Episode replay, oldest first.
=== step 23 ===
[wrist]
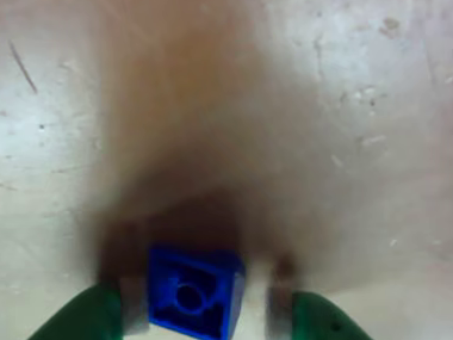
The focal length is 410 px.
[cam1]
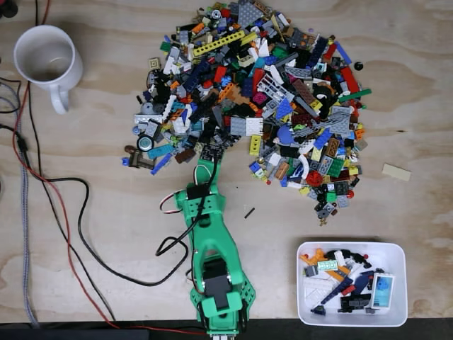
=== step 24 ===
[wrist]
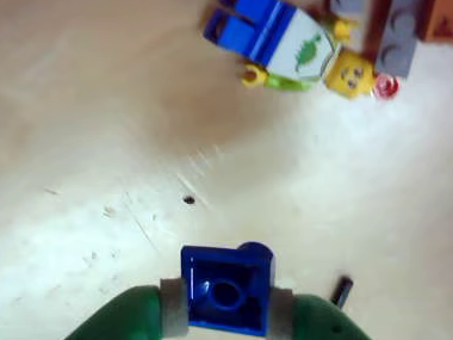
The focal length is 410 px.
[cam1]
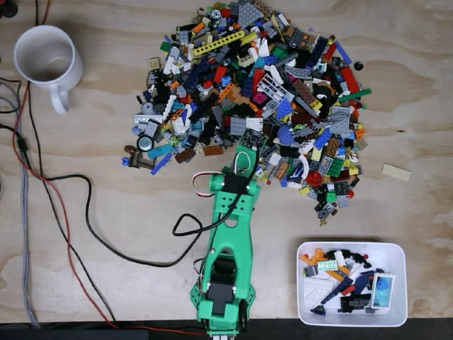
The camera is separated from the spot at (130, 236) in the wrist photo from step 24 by 7.3 in.
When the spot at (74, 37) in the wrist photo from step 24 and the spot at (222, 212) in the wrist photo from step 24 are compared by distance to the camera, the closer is the spot at (74, 37) in the wrist photo from step 24.
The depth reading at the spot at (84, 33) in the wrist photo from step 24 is 6.4 in.
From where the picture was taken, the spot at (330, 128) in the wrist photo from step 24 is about 7.1 in away.
